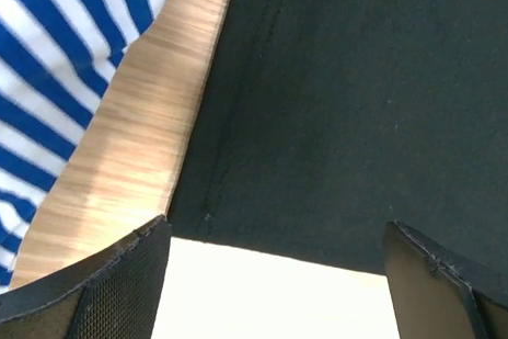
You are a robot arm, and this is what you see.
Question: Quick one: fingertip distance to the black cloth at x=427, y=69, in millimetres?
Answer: 115 millimetres

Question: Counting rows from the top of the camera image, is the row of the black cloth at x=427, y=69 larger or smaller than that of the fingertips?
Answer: smaller

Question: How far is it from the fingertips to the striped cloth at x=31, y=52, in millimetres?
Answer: 91 millimetres

